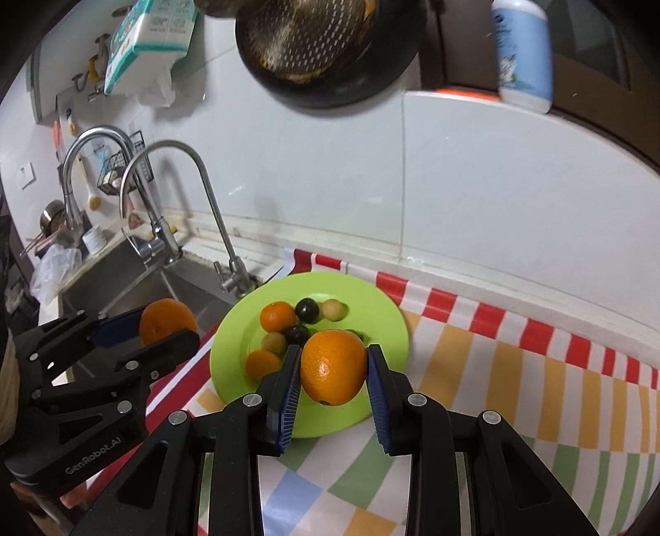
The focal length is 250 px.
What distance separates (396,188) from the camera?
10.41 inches

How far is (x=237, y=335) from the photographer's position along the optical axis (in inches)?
11.18

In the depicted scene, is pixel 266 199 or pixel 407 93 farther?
pixel 266 199

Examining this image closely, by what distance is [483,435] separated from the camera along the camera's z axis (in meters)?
0.052

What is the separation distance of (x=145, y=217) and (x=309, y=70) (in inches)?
33.08

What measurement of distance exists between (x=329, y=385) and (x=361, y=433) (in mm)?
142

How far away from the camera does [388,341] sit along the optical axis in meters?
0.258

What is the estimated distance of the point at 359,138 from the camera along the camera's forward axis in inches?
9.67

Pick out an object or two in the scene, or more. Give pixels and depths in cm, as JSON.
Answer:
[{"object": "mandarin", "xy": [277, 316], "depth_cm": 27.2}, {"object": "striped cloth", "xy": [515, 371], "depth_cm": 21.7}, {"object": "brighter orange", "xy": [333, 361], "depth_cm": 9.8}]

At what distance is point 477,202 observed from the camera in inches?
8.81

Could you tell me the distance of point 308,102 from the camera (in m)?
0.224

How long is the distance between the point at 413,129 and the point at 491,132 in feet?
0.260

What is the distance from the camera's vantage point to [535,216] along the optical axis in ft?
0.634

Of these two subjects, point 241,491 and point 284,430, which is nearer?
point 241,491

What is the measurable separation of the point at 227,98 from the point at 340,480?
48.4 cm

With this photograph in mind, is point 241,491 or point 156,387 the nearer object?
point 241,491

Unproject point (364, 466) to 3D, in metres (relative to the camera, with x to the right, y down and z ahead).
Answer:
(0.026, 0.155, 0.174)

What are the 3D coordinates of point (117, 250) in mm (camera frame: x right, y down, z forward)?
(-757, -117, 642)
